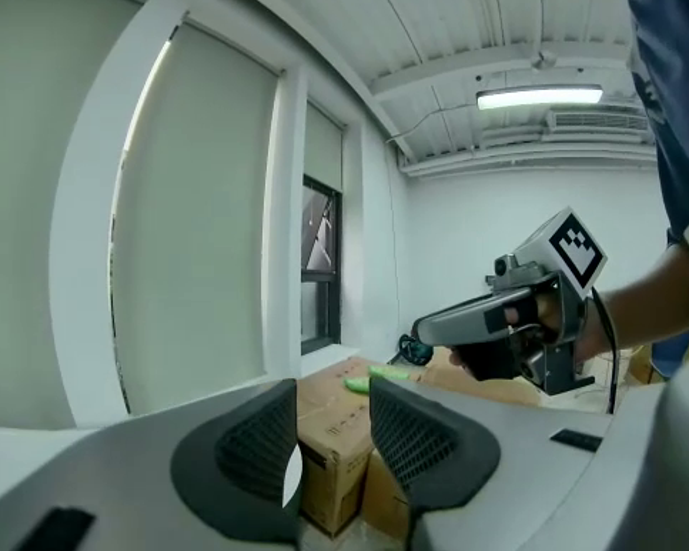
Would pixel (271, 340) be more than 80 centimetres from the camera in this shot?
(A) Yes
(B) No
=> (A)
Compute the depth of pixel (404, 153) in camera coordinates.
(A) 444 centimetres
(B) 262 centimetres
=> (B)
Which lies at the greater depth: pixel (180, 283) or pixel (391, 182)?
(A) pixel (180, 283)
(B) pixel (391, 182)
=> (B)
